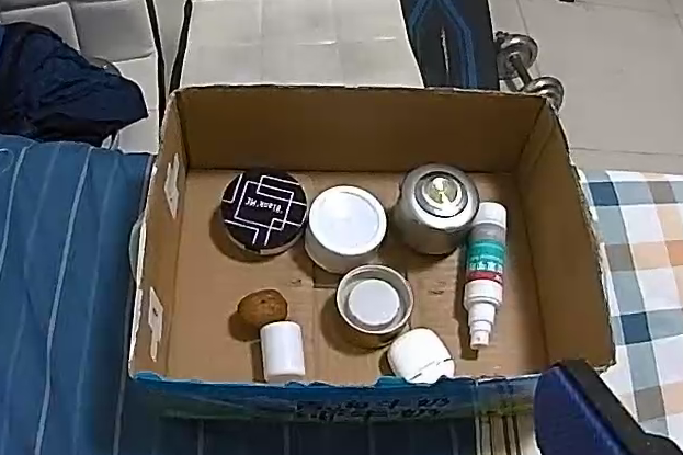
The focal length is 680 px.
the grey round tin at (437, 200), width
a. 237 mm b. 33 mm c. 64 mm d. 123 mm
c

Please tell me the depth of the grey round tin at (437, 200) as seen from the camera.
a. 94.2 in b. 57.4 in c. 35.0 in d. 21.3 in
d

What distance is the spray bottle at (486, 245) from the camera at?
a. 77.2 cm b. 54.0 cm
b

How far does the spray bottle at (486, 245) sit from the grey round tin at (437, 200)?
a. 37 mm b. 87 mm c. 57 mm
c

